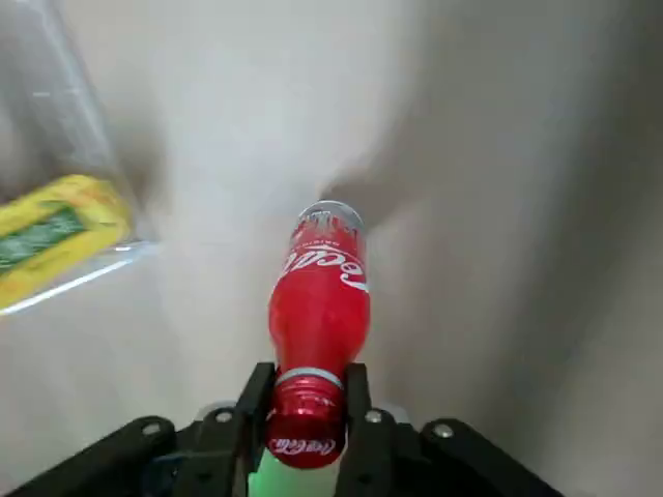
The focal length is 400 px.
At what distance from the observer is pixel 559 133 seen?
0.931ft

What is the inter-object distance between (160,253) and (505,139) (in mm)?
304

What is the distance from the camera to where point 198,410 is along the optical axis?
447 millimetres

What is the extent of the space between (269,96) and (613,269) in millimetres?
304

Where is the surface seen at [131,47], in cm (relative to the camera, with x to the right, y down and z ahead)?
(-14.9, -15.3, 29.3)

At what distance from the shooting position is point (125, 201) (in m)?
0.347

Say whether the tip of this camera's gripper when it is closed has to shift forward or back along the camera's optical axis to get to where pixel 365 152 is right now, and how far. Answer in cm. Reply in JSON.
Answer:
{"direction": "forward", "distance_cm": 15.0}

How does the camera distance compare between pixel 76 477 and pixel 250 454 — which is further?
pixel 250 454

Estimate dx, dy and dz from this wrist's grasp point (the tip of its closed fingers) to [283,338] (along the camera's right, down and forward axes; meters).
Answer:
(-0.013, -0.015, 0.016)

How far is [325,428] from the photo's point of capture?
0.134m

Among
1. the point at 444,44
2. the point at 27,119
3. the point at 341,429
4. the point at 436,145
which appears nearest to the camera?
the point at 341,429

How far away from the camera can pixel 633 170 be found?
289 millimetres

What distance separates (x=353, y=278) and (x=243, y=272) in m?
0.185

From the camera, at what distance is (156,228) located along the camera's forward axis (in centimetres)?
35.5

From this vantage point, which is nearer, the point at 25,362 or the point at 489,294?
the point at 489,294

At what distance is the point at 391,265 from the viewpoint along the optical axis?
34.3 cm

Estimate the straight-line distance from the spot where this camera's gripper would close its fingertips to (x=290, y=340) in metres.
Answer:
0.021

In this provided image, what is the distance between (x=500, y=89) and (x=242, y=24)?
18.5 cm

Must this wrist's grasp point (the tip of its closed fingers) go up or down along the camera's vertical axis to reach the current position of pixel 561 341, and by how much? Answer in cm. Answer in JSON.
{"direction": "down", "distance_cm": 2.7}

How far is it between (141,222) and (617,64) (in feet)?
1.250

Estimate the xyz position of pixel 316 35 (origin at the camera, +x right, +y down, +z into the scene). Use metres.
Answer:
(-0.012, -0.151, 0.276)

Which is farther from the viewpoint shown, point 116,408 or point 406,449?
point 116,408

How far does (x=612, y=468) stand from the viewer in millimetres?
412

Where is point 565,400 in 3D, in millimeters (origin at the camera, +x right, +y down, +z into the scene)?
(222, 140, 382)

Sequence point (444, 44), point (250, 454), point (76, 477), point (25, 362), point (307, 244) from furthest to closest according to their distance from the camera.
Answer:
point (25, 362)
point (444, 44)
point (307, 244)
point (250, 454)
point (76, 477)

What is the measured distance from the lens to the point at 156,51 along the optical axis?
11.49 inches

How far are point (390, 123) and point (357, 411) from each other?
0.232 m
